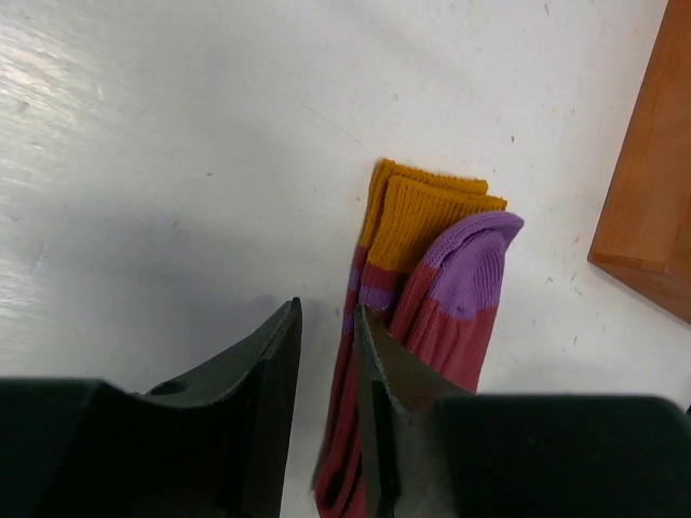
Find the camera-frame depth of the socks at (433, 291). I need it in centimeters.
Its depth is about 17.4 centimeters.
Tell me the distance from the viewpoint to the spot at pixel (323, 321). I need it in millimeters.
186 millimeters, roughly.
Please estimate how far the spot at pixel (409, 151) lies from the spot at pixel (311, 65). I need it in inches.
That's roughly 2.4 inches.
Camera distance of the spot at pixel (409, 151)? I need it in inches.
It's 7.8 inches away.
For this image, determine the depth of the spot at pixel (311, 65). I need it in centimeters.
Depth: 16.3 centimeters.
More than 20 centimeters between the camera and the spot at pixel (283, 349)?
Nope.
